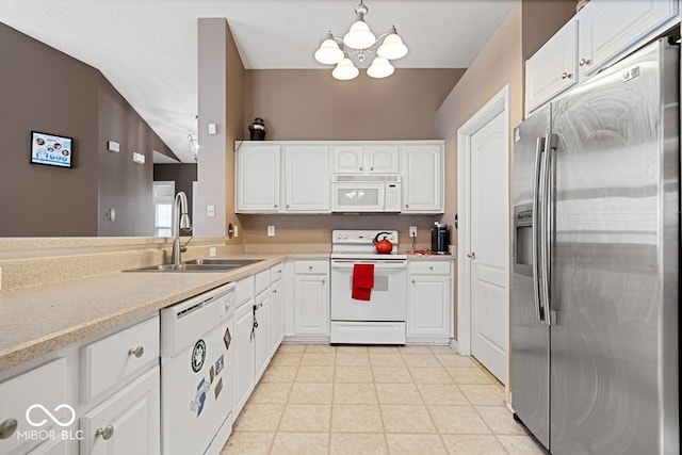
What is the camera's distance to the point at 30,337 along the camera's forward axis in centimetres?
70

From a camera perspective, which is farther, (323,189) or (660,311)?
(323,189)

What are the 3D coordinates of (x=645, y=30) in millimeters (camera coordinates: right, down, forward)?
(1081, -700, 1279)

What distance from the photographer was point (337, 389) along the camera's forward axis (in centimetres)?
247

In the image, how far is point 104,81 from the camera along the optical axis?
15.8 ft

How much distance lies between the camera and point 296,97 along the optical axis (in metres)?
4.15

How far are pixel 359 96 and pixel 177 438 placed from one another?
3773 mm

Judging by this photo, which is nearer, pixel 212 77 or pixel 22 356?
pixel 22 356

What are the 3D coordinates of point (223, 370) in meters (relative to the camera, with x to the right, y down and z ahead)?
(-0.55, 0.67, 1.70)

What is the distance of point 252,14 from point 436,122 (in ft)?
7.20

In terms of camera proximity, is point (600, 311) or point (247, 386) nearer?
point (600, 311)

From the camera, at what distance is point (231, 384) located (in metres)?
1.83

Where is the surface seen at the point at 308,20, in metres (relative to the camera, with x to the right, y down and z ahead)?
(-0.31, -1.95, 3.39)

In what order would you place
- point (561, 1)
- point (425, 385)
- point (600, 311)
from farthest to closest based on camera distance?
point (425, 385) → point (561, 1) → point (600, 311)

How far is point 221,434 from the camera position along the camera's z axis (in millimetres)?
1692

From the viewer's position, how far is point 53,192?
4.07m

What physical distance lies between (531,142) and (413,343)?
7.62 feet

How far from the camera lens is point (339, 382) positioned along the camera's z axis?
2.61 m

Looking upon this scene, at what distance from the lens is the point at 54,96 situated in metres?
4.14

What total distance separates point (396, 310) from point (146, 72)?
13.8 feet

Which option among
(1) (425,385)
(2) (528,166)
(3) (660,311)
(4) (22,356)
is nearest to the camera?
(4) (22,356)

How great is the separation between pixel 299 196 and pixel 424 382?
2.15m

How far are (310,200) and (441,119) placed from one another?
166 centimetres
